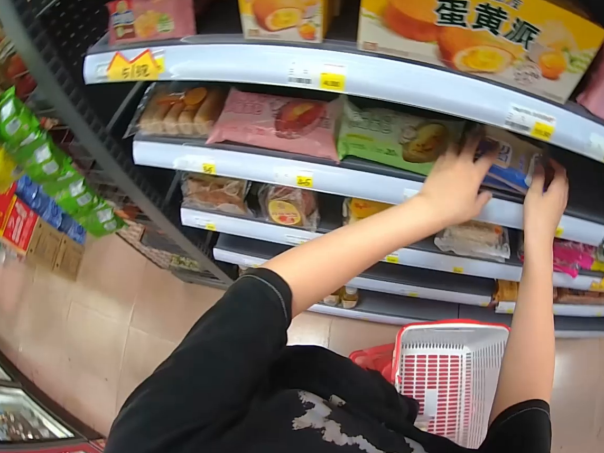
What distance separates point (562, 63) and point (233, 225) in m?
0.690

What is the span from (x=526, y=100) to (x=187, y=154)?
0.491 metres

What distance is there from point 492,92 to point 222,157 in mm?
394

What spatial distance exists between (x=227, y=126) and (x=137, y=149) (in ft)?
0.664

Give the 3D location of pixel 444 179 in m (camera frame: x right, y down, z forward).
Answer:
(0.164, -0.055, 0.351)

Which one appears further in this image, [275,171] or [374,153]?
[275,171]

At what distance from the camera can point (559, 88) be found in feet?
0.758

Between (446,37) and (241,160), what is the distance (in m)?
0.347

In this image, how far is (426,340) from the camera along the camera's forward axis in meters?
0.840

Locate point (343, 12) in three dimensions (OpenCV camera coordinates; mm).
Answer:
(36, -247, 315)

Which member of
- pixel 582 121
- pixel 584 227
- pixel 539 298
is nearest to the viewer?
pixel 582 121

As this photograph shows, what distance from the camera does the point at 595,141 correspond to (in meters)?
0.246

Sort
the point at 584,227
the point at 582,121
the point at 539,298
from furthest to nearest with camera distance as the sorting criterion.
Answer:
the point at 584,227, the point at 539,298, the point at 582,121

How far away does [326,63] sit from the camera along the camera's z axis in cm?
29.7

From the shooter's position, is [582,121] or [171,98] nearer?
[582,121]

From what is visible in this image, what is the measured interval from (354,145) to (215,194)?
376 mm

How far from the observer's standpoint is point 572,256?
0.519m

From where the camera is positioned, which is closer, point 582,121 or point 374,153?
point 582,121

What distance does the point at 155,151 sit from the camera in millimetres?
523

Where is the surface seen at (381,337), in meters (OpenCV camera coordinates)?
(0.331, 0.489, 1.333)

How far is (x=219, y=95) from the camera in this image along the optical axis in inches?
18.92

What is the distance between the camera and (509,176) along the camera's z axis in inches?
14.57

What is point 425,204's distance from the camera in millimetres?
329
